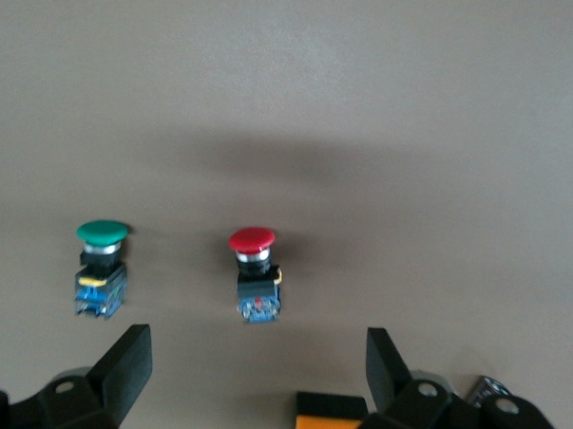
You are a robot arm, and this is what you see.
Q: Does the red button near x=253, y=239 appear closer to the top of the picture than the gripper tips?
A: Yep.
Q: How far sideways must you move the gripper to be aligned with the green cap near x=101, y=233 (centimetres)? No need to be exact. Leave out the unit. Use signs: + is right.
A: -14
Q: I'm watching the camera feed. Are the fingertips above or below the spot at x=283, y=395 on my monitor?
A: Above.
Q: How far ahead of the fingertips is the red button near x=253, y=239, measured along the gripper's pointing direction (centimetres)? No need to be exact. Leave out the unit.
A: 14
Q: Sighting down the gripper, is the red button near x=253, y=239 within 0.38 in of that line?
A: Nope.
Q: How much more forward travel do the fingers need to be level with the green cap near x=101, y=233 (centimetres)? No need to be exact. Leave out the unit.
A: 14
